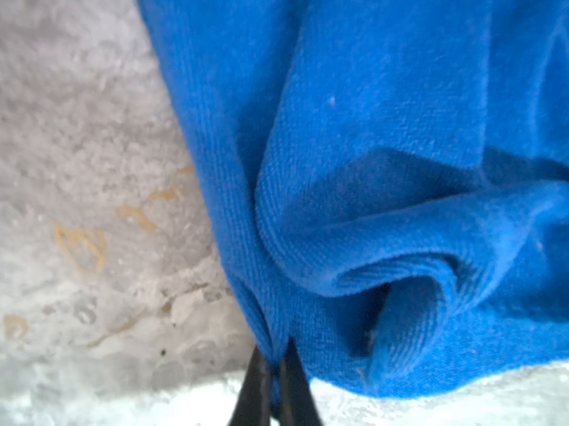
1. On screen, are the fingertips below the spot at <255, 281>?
yes
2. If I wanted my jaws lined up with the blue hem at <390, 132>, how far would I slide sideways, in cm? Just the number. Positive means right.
+3.5
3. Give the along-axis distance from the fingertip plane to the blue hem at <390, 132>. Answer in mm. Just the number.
14
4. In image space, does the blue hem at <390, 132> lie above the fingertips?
yes
